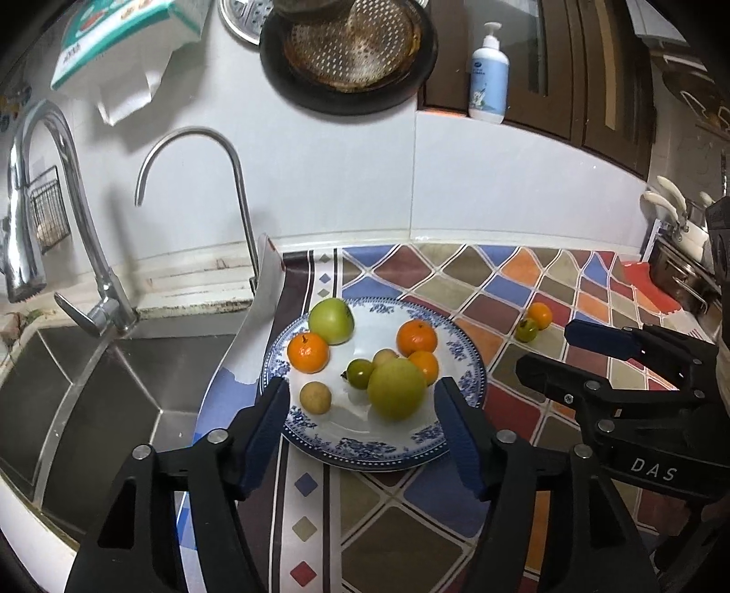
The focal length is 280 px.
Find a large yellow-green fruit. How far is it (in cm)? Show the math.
Location: (396, 386)
Opposite edges: (375, 367), (417, 409)
Span in pixels = sqrt((417 - 375)^2 + (409 - 367)^2) = 59 px
Real span ≈ 4.9 cm
Distance = focal length * real span / span in pixels = 280 * 4.9 / 59 = 23.3 cm
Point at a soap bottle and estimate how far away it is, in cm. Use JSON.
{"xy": [495, 89], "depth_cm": 29.2}
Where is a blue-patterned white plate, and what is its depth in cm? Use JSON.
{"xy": [351, 437], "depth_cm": 20.9}
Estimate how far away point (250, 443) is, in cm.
7.5
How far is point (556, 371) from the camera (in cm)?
10.6
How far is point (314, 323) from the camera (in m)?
0.28
